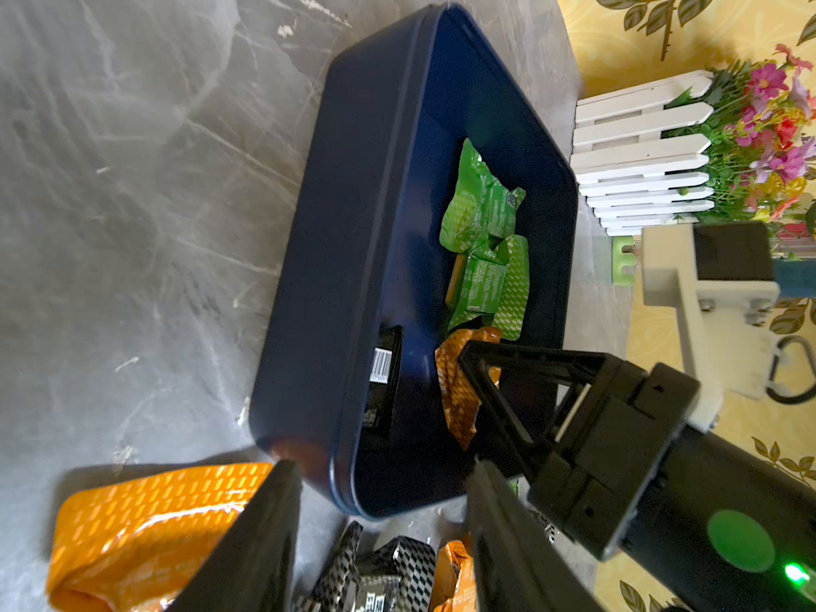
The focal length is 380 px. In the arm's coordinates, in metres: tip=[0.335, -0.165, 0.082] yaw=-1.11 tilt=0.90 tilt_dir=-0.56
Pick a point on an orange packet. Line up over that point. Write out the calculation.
Orange packet: at (137, 533)
Spot straight below the gripper: (232, 399)
Gap right in the picture ≈ -0.035 m
Gap up in the picture ≈ -0.032 m
Picture right, in the arm's axes = (cos(yaw), sin(yaw)) = (cos(-1.11), sin(-1.11)) = (0.445, -0.896)
Picture up, in the arm's axes = (-sin(yaw), cos(yaw)) = (0.896, 0.445)
Move = gap right * picture right + gap up * picture up = -0.035 * (0.445, -0.896) + (-0.032) * (0.896, 0.445) = (-0.044, 0.017) m
Target = tip + move = (0.335, -0.165) + (-0.044, 0.017) = (0.291, -0.148) m
Length of the move = sqrt((-0.044)^2 + 0.017^2) = 0.047 m
Lined up before moving (within 0.02 m)? 0.047 >= 0.02, so no
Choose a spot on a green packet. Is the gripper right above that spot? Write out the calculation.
Green packet: at (482, 210)
Spot straight below the gripper: (232, 399)
Gap right in the picture ≈ 0.171 m
Gap up in the picture ≈ 0.081 m
Picture right, in the arm's axes = (cos(yaw), sin(yaw)) = (cos(-1.11), sin(-1.11)) = (0.445, -0.896)
Picture up, in the arm's axes = (-sin(yaw), cos(yaw)) = (0.896, 0.445)
Move = gap right * picture right + gap up * picture up = 0.171 * (0.445, -0.896) + 0.081 * (0.896, 0.445) = (0.149, -0.117) m
Target = tip + move = (0.335, -0.165) + (0.149, -0.117) = (0.484, -0.282) m
Length of the move = sqrt(0.149^2 + (-0.117)^2) = 0.189 m
Lined up (within 0.02 m)? 0.189 >= 0.02, so no
